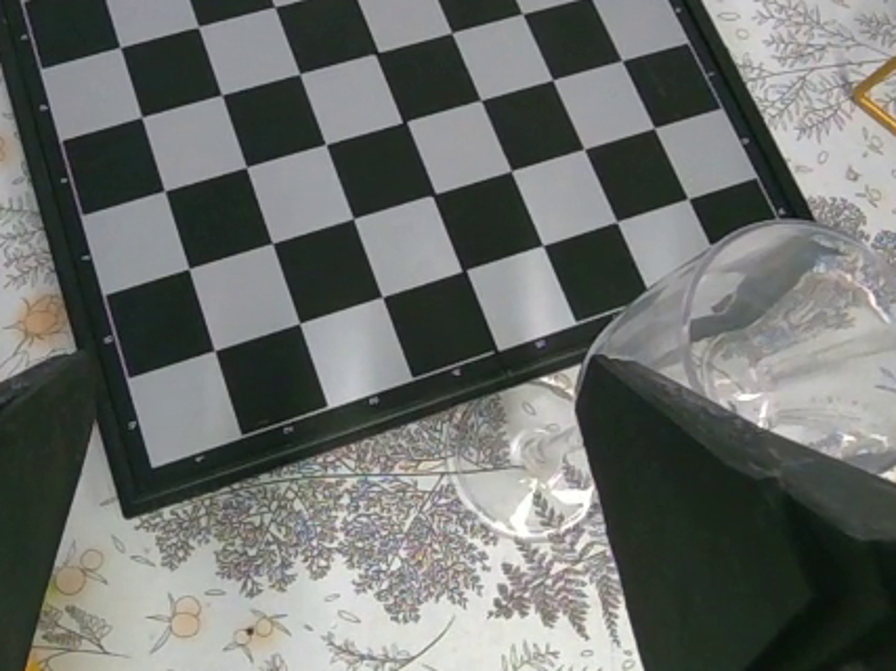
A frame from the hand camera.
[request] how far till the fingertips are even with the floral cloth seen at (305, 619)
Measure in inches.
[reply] Approximately 1.5in.
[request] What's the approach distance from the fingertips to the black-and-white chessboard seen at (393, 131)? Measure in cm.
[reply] Approximately 21.6cm.
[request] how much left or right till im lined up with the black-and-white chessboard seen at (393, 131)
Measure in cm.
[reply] Right by 2.3cm.
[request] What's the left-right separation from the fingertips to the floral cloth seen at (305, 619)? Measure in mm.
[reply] Left by 13mm.
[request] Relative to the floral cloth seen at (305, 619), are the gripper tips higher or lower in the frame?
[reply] Higher.
